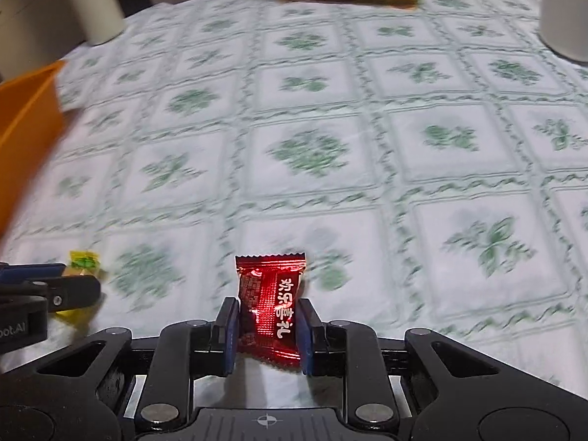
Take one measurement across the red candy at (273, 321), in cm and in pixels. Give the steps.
Actual size ≈ 4.7 cm
Endpoints: (270, 255), (275, 365)
Size in pixels = √((275 - 270)² + (365 - 255)²) = 110 px
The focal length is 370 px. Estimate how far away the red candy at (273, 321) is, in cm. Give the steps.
Depth = focal length · actual size / size in pixels = 370 · 4.7 / 110 = 15.8 cm
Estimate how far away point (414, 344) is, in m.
0.08
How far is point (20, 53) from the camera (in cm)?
181.7
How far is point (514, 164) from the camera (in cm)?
20.0
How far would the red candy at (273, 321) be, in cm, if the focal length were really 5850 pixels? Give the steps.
Depth = focal length · actual size / size in pixels = 5850 · 4.7 / 110 = 250.0 cm
